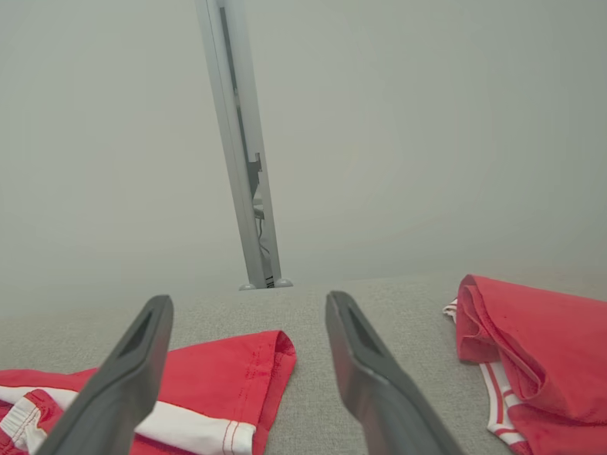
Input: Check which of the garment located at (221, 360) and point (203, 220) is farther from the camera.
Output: Point (203, 220)
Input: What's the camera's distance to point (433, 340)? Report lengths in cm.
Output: 34.3 centimeters
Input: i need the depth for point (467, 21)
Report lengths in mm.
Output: 661 millimeters
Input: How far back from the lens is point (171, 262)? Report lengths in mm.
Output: 780 millimeters
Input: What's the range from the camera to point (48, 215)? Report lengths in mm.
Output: 738 millimeters
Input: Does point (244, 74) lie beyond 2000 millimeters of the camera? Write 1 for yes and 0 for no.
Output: 0
